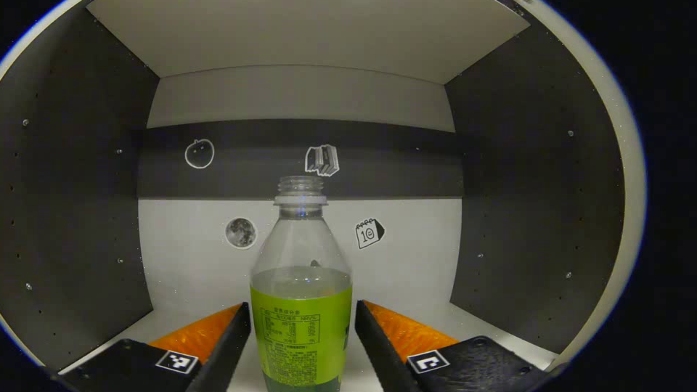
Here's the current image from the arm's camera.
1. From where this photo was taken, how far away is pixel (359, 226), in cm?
32.2 centimetres, roughly.
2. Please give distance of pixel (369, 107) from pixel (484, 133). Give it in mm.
The distance is about 178 millimetres.
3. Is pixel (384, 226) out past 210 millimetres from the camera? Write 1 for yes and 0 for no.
1
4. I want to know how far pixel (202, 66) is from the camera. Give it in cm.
Somewhere near 23.0 centimetres.
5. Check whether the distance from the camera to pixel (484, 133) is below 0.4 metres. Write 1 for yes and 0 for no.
1
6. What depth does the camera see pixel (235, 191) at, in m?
About 0.276 metres.
